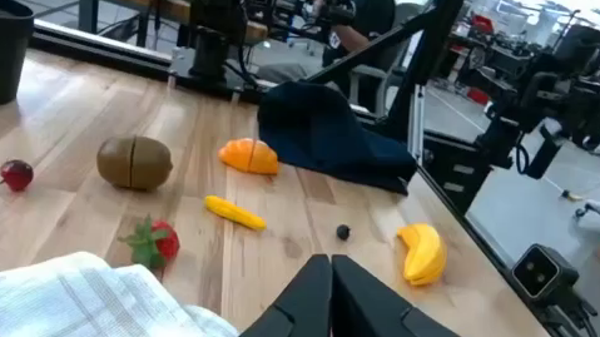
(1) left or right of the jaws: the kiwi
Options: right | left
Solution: left
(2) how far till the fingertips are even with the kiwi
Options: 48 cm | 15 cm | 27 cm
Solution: 27 cm
